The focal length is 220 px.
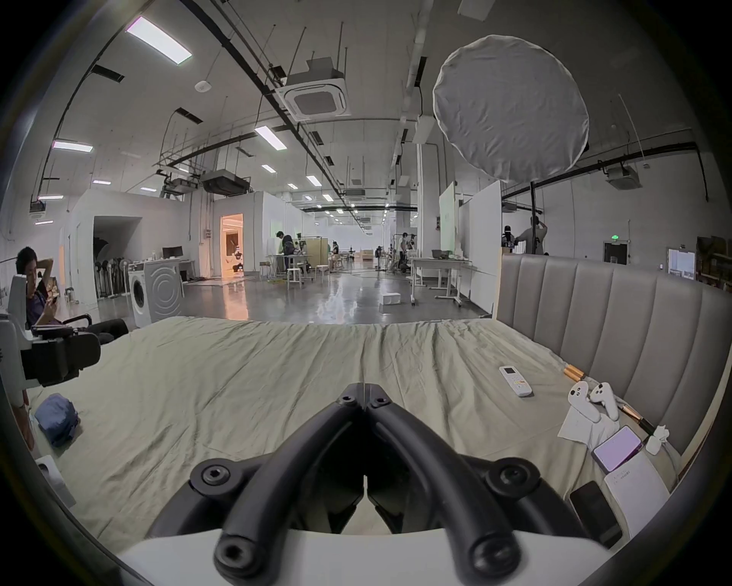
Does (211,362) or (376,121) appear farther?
(376,121)

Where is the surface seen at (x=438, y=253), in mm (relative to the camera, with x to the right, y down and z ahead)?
(1269, -704, 3653)

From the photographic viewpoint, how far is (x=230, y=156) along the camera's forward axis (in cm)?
536.6

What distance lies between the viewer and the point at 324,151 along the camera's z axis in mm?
6546

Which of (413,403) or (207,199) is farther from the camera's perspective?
(207,199)

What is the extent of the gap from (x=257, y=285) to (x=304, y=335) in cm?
515.7

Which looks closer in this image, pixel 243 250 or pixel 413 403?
pixel 413 403

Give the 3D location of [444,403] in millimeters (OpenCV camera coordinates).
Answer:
(182, 255, 440)

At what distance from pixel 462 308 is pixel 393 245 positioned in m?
4.450

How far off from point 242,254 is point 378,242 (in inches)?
189.52

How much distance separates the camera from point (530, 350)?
0.627m

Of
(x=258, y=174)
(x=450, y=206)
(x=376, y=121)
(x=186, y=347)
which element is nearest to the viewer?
(x=186, y=347)

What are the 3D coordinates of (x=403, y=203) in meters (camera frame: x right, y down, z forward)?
(1.327, -3.199, 7.258)

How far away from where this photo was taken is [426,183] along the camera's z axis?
5.506 meters

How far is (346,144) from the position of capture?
20.446 feet

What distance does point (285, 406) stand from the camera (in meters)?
0.431

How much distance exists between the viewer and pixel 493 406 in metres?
0.405

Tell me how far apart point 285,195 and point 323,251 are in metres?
2.977

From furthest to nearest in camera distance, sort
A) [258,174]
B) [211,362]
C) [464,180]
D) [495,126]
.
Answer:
1. [258,174]
2. [464,180]
3. [495,126]
4. [211,362]

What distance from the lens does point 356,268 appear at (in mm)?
7102

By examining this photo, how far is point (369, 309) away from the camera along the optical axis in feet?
10.348

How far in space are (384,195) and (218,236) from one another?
20.612ft

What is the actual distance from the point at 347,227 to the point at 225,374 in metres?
7.217
